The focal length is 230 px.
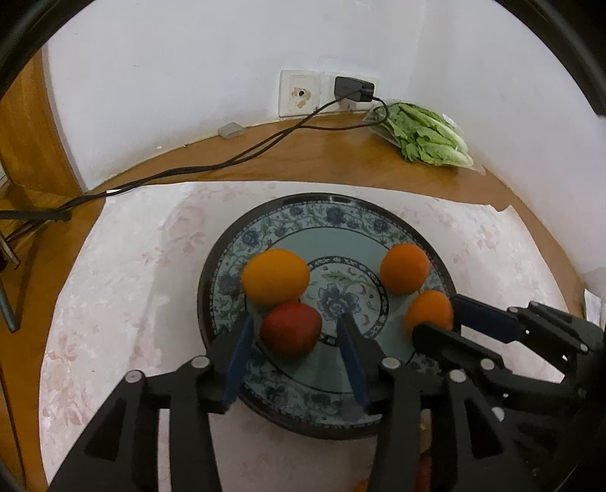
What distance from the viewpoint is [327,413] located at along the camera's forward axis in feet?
0.328

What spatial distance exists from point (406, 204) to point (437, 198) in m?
0.068

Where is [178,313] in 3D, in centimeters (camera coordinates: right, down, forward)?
(-7.5, 3.5, 13.4)

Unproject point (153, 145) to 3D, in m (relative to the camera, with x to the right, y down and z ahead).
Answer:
(-0.196, -0.158, 0.253)

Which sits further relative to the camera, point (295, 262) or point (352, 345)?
point (295, 262)

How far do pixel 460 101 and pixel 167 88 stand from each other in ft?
2.044

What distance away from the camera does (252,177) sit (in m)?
0.239

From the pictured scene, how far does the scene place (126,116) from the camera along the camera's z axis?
196 millimetres

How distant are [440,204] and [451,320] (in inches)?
7.07

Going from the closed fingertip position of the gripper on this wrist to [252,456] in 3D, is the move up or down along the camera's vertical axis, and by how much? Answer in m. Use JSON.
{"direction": "down", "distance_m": 0.070}

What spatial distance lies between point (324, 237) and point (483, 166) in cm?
55.3

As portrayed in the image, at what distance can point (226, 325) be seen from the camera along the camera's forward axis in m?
0.125

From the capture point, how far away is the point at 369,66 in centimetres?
35.1

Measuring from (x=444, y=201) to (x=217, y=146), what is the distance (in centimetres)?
31.0

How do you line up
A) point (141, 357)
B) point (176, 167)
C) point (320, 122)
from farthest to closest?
point (320, 122) > point (176, 167) > point (141, 357)

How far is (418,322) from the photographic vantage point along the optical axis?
0.384ft

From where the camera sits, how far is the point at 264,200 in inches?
8.21

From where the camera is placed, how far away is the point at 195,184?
0.710ft

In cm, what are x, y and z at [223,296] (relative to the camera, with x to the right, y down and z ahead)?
(-4.2, 2.3, 13.5)

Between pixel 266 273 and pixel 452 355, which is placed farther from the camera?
pixel 266 273

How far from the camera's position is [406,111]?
30.6 cm

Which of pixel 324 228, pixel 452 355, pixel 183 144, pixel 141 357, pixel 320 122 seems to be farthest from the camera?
pixel 320 122

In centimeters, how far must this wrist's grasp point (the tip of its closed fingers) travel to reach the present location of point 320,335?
2.0

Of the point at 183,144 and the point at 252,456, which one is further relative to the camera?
the point at 183,144

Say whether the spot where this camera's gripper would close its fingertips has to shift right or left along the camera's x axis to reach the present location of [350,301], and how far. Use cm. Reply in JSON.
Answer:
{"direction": "right", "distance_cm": 3.8}

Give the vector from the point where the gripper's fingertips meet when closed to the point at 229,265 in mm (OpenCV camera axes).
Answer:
(-41, -30, 17)

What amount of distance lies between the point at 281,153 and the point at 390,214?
0.541 ft
